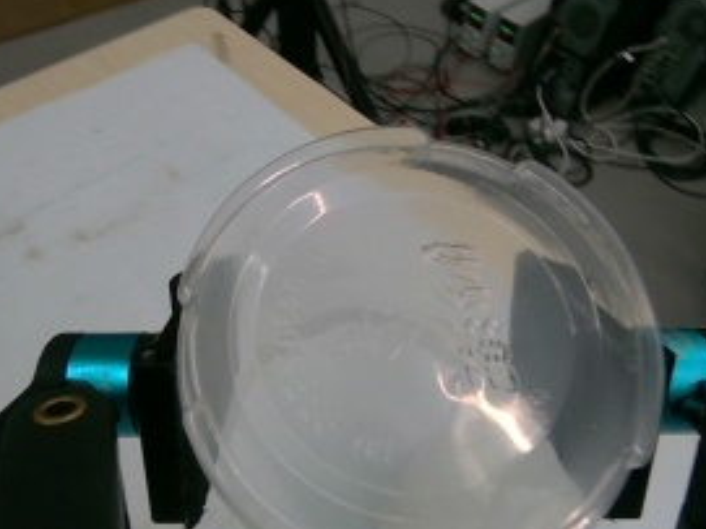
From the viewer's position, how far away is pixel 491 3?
1.702 metres

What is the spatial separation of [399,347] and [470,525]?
26 millimetres

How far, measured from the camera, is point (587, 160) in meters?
1.490

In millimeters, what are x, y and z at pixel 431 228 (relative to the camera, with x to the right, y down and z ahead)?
(12, -6, 92)

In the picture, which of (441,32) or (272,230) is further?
(441,32)

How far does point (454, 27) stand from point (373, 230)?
1.945m

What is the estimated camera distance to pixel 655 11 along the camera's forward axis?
1436 mm

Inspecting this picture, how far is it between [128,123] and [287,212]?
1.678ft

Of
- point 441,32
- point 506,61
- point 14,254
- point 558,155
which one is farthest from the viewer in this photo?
point 441,32

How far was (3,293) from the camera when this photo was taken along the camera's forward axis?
0.417m

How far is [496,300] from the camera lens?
8.9 centimetres

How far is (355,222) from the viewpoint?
0.092 meters

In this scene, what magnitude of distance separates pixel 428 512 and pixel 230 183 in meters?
0.448

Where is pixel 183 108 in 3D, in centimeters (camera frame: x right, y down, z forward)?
(-17.0, -15.6, 55.7)

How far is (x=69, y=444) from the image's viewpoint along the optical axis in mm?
63

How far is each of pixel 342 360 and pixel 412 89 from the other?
5.525 ft

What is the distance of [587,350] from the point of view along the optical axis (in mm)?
85

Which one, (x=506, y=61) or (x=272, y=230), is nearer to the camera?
(x=272, y=230)

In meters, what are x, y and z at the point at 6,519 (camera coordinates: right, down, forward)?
(-0.033, 0.025, 0.052)

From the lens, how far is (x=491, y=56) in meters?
1.746

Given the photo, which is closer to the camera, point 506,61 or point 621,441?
point 621,441

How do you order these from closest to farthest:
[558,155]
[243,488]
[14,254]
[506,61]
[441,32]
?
[243,488] → [14,254] → [558,155] → [506,61] → [441,32]

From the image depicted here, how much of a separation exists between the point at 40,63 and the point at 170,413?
195.6 cm
